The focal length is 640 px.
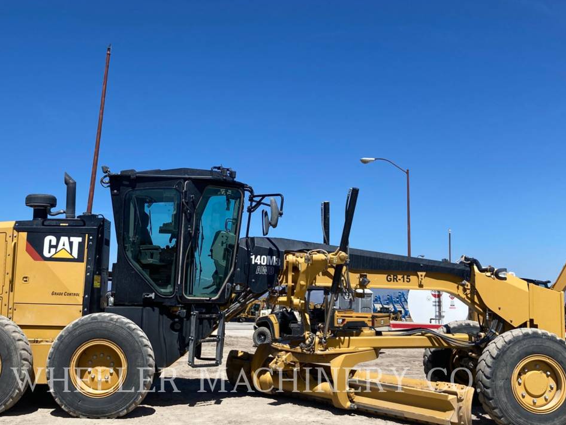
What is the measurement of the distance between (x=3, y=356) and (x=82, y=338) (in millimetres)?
963

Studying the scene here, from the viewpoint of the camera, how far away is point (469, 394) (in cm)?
710

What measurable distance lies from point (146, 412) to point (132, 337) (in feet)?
3.64

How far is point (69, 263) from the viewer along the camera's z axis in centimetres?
801

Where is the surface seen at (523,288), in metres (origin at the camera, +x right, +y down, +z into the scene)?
(3.04, 0.97, 8.39)

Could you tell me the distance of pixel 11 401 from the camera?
726 cm

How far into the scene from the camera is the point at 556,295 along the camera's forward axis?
27.6 feet

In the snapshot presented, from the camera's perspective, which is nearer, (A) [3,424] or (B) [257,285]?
(A) [3,424]

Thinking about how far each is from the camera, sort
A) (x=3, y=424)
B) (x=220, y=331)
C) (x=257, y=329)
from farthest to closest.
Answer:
(x=257, y=329) > (x=220, y=331) > (x=3, y=424)

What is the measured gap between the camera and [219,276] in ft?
26.9

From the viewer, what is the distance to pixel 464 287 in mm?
8621

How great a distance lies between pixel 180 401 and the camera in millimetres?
8612

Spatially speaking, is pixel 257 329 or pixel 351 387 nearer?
pixel 351 387

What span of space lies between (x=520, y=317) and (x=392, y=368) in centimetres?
554

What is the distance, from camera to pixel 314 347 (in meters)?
8.30

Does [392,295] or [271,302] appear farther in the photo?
[392,295]

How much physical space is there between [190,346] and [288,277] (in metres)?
1.63

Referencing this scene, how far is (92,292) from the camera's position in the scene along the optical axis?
26.2 ft

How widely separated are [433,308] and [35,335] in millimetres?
26485

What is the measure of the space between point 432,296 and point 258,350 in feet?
75.9

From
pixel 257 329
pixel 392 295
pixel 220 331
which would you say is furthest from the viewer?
pixel 392 295

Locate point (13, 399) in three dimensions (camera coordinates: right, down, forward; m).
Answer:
(-3.18, 2.21, 7.27)

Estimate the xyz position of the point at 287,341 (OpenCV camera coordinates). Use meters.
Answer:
(0.06, 1.83, 9.07)
